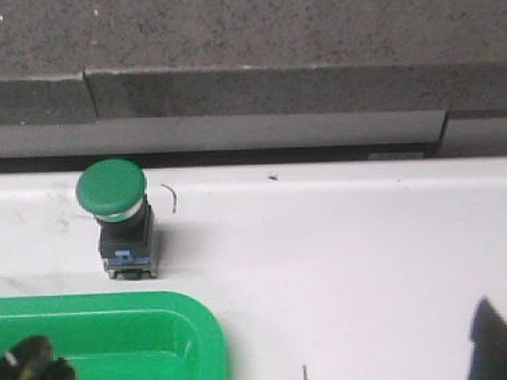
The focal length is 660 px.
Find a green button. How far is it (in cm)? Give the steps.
Position in the image: (110, 190)
Endpoints: (93, 215), (128, 162)
Size in pixels = √((128 - 93)² + (215 - 162)²) = 64 px
True size ≈ 3.6 cm
Distance from the camera = focal length × true size / size in pixels = 660 × 3.6 / 64 = 37.1 cm
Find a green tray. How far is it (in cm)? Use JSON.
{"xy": [147, 355], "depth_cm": 37.4}
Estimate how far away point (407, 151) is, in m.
0.47
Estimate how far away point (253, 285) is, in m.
0.40
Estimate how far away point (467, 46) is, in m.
0.39
